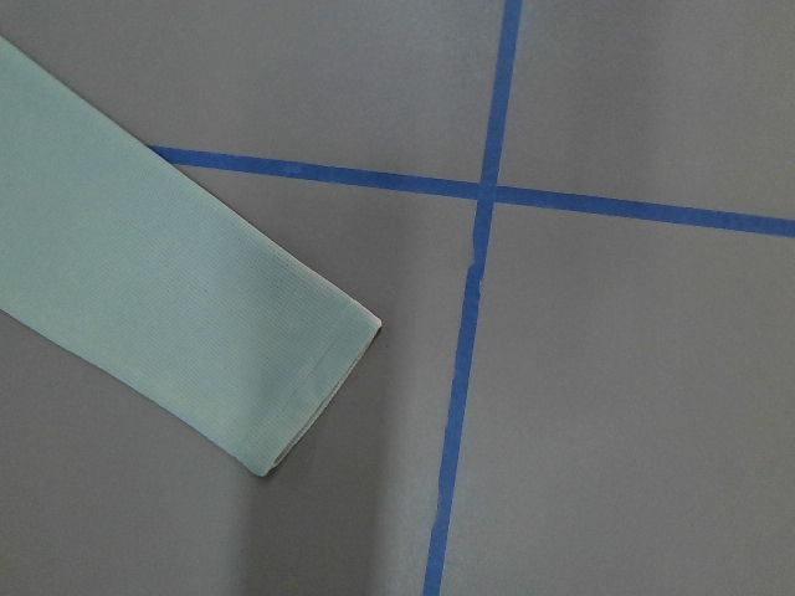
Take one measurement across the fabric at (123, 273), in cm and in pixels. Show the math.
Real span: about 13.6 cm
Opposite edges: (68, 348), (192, 182)
Apparent span = sqrt((192 - 68)^2 + (348 - 182)^2) = 207 px
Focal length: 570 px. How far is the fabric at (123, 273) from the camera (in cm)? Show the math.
Depth = focal length * real span / apparent span = 570 * 13.6 / 207 = 37.4 cm
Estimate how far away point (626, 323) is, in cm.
34.3
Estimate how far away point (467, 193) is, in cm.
35.0
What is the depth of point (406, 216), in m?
0.354
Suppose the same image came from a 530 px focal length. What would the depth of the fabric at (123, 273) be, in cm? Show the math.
Depth = focal length * real span / apparent span = 530 * 13.6 / 207 = 34.8 cm
